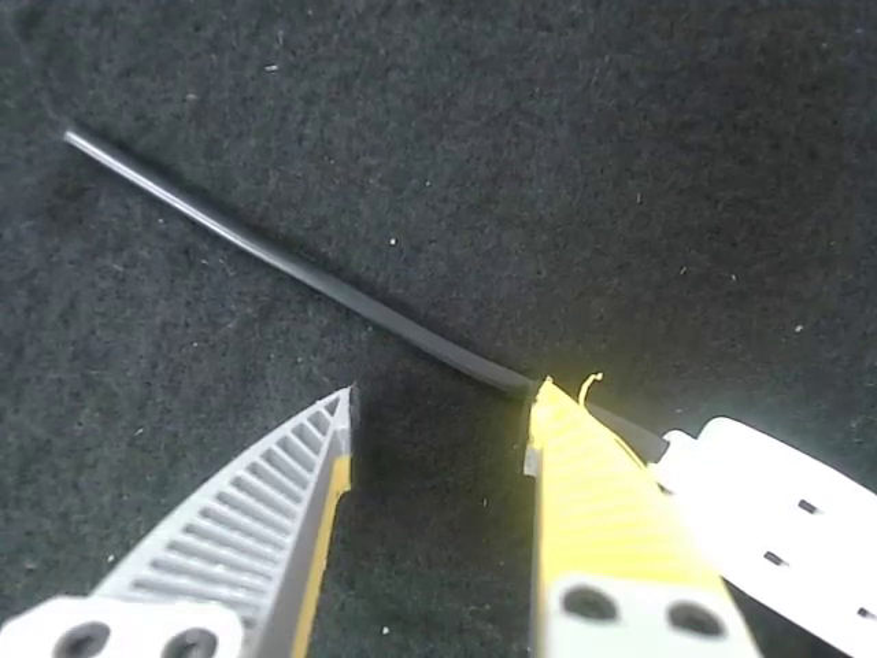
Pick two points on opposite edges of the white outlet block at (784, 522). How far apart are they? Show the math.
Physical span ≈ 2.9 cm
Endpoints: (743, 591), (821, 463)
Span in the image = sqrt((821 - 743)^2 + (591 - 463)^2) = 150 px
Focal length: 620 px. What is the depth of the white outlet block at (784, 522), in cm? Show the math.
Distance = focal length * physical span / span in the image = 620 * 2.9 / 150 = 12.0 cm
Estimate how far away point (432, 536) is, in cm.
13.1
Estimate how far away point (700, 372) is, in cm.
13.2
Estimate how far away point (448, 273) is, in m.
0.13
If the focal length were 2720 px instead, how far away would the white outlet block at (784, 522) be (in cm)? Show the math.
Distance = focal length * physical span / span in the image = 2720 * 2.9 / 150 = 52.6 cm
